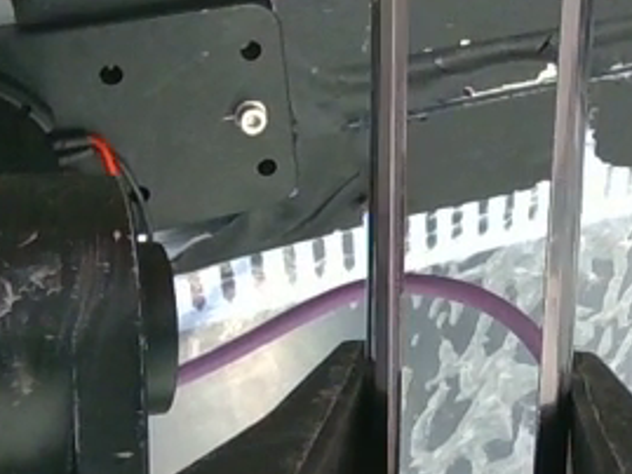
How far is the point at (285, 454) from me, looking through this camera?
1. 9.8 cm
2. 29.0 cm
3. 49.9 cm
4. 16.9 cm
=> 1
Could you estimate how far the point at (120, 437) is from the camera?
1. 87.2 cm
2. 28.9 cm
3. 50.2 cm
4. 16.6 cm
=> 4
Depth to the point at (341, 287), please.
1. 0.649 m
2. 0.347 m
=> 2
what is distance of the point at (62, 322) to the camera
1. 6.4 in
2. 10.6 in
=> 1
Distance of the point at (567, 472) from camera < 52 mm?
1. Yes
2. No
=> 2
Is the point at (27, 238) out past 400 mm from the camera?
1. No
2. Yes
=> 1
